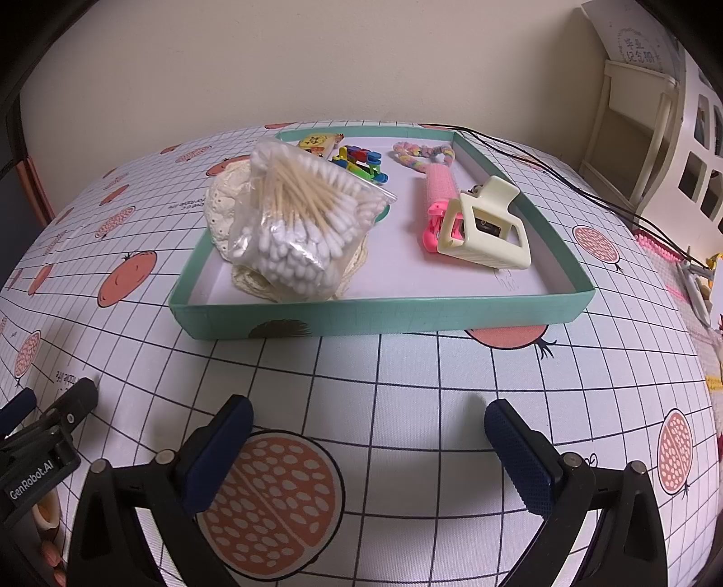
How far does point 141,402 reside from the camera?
0.110 m

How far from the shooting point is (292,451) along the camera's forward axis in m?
0.103

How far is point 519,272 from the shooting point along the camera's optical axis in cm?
16.8

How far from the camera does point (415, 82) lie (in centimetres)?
38.0

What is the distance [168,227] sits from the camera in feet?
0.693

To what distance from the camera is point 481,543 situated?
0.077 meters

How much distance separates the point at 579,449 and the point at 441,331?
10.0cm

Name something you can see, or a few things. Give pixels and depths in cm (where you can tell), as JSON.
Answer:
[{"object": "cream shelf", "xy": [633, 122]}, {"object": "pink hair roller", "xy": [436, 201], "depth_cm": 16.8}, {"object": "pomegranate-print tablecloth", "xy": [407, 389], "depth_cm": 12.2}, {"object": "pastel braided hair tie", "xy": [418, 156]}, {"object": "shallow teal box", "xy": [384, 314], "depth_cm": 12.4}]

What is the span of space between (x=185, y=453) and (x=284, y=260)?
83 mm

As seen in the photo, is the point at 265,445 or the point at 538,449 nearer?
the point at 538,449

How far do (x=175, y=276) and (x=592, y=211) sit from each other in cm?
45.8

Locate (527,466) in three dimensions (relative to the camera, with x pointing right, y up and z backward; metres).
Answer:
(0.051, -0.047, -0.068)

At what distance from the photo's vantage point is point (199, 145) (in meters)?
0.404

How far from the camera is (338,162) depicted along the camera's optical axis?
0.202m

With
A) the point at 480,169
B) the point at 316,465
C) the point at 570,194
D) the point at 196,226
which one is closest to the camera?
the point at 316,465

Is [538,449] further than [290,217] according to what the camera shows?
No

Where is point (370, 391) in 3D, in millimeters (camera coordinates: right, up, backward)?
(2, -32, -121)

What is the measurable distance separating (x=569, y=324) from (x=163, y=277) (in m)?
0.286
